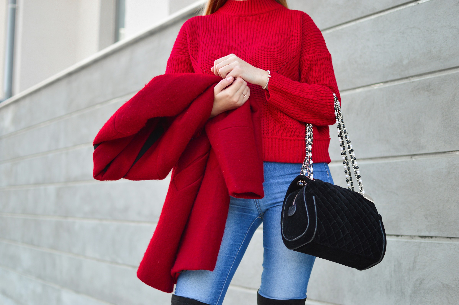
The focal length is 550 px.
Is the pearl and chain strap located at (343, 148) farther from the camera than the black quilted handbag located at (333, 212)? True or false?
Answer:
True.
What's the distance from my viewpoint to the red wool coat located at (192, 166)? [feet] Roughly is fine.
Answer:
5 ft.
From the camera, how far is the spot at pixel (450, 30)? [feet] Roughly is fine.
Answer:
7 ft.
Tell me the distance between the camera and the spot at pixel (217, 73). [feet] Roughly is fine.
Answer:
5 ft.
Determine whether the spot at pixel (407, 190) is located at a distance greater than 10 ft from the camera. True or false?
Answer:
False.
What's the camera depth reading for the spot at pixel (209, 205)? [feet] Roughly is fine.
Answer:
5 ft.
